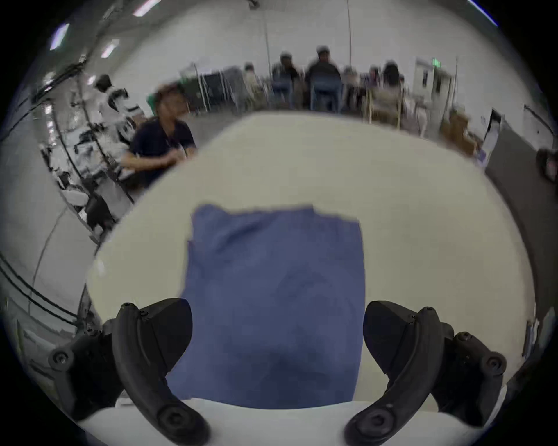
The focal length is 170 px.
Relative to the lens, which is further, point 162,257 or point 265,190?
point 265,190

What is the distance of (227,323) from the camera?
22.7 cm

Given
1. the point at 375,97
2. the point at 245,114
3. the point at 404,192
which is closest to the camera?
the point at 404,192

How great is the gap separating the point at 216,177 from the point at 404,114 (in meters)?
5.098

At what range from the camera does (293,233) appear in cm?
33.8

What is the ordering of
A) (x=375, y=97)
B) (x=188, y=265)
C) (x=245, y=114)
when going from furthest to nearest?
(x=245, y=114) > (x=375, y=97) > (x=188, y=265)

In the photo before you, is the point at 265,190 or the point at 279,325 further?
the point at 265,190

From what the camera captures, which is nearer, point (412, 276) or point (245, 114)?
point (412, 276)

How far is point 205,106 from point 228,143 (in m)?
4.417

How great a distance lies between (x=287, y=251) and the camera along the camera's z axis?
1.021ft

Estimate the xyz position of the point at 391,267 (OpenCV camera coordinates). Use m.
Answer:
(0.225, 0.088, 0.275)

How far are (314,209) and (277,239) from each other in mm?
123

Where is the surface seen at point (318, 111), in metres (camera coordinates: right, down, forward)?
(0.819, -2.302, 2.832)

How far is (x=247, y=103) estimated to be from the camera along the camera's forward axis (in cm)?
315.5

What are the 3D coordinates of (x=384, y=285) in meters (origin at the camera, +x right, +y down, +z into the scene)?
(0.197, 0.115, 0.255)

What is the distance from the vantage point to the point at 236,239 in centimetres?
33.3

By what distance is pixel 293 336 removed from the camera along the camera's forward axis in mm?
211

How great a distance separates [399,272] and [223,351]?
351mm

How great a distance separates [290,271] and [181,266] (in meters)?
0.238

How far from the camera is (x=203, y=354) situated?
19.1 cm

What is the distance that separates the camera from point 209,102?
358.2cm

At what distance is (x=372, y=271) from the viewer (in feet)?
0.909

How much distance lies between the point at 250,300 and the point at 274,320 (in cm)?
5.2
